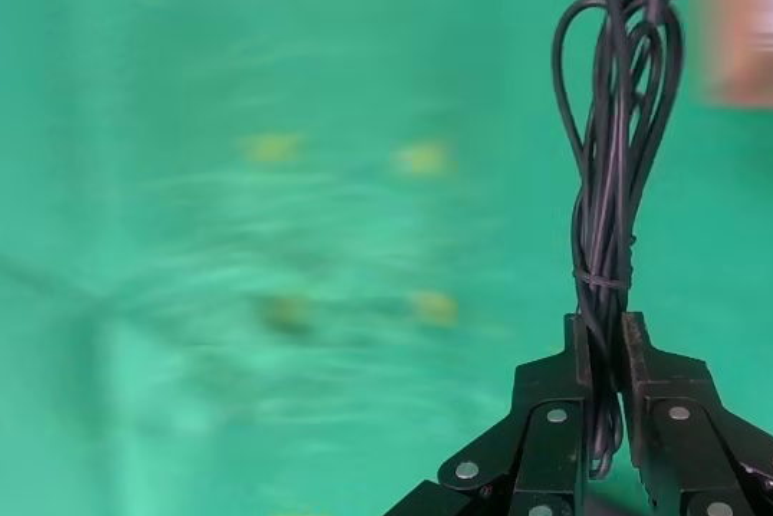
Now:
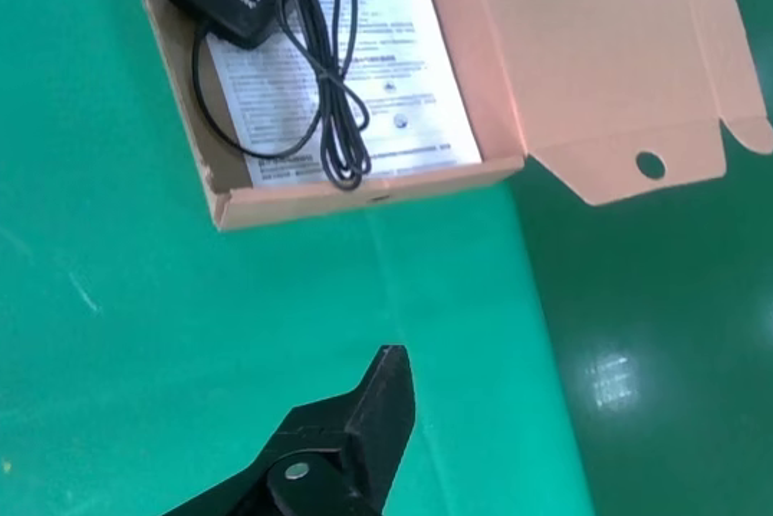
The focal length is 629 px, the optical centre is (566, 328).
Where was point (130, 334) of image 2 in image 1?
[515, 243]
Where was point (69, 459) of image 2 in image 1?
[449, 363]
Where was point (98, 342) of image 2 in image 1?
[487, 247]
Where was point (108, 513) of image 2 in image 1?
[473, 427]
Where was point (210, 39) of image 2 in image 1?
out of view
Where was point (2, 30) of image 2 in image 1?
out of view
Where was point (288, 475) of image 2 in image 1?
on the gripper
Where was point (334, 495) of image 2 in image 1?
on the gripper
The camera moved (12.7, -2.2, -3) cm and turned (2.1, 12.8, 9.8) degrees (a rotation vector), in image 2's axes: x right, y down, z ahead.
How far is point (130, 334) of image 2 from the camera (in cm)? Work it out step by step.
Match in image 1: (515, 243)
Lens distortion: small
Corrected for the turn = (515, 243) rotated by (-2.1, -12.8, -9.8) degrees = (357, 286)
Parallax in x = 357 - 130 = 227 px
Pixels from centre = 357 - 566 = -209 px
Depth = (focal length * move right - pixels from centre * move ahead) / parallax = (629 * 12.7 - (-209) * (-3)) / 227 = (7988.3 - 627) / 227 = 7361.3 / 227 = 32.4 cm
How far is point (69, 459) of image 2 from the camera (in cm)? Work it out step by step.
Match in image 1: (449, 363)
Lens distortion: small
Corrected for the turn = (449, 363) rotated by (-2.1, -12.8, -9.8) degrees = (305, 423)
Parallax in x = 305 - 69 = 236 px
Pixels from centre = 305 - 566 = -261 px
Depth = (focal length * move right - pixels from centre * move ahead) / parallax = (629 * 12.7 - (-261) * (-3)) / 236 = (7988.3 - 783) / 236 = 7205.3 / 236 = 30.5 cm
